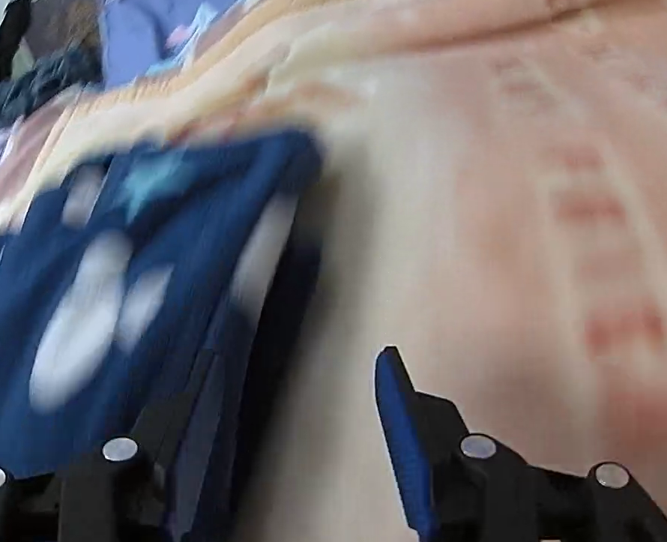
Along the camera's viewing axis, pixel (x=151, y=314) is one hundred ninety-eight millimetres out.
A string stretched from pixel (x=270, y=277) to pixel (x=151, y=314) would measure fifty-seven millimetres.
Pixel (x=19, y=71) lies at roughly one thousand two hundred seventy-seven millimetres from the camera.
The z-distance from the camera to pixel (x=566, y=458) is one hundred twenty-six millimetres.
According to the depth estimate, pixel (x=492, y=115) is two hundred fifty-eight millimetres from the camera.
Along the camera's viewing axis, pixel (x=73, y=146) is seven hundred thirty-eight millimetres out.
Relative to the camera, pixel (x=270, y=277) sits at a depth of two hundred twelve millimetres.
